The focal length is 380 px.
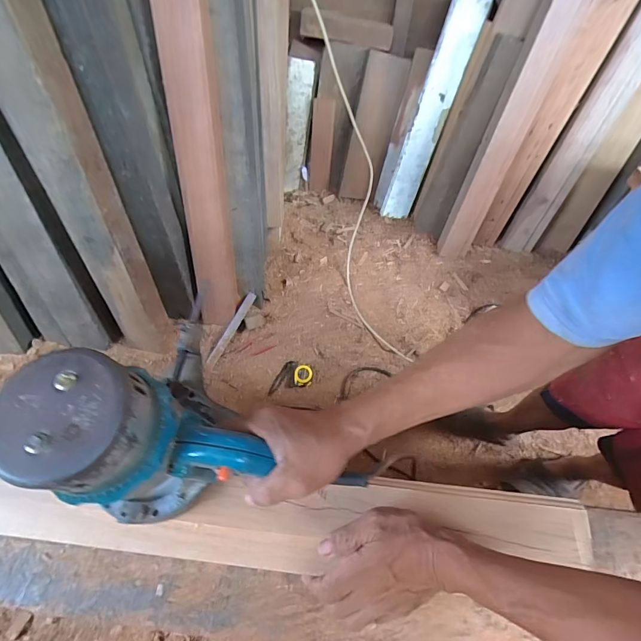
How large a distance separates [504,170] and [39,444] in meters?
1.374

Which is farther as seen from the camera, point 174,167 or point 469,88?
point 469,88

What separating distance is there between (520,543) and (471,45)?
144.8cm

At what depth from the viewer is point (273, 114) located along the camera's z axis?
1.170 m

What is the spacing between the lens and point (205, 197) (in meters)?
0.994

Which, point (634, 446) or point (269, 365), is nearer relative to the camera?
point (634, 446)

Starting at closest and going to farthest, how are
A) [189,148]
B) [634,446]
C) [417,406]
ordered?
[417,406]
[634,446]
[189,148]

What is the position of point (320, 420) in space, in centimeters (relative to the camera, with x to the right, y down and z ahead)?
(0.0, 9.2, 35.1)

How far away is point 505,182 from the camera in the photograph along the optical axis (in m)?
1.263

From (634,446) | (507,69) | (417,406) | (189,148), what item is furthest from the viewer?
(507,69)

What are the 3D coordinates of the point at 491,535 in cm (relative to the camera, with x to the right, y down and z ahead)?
(18.3, 23.0, 40.9)

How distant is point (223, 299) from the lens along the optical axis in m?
1.170

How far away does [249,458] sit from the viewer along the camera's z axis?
319 millimetres

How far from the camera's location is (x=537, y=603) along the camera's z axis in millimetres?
299

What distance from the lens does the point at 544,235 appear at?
1.368 metres

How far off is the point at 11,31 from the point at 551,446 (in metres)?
1.476

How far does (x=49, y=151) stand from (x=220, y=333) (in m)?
0.631

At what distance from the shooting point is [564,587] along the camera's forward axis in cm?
29.9

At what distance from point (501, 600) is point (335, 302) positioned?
1004 mm

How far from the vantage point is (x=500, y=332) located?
347 millimetres

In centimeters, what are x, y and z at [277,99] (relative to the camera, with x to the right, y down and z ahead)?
(-13.3, -67.9, 117.6)

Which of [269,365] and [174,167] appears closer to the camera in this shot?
[174,167]

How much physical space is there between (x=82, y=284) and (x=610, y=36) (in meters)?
1.539
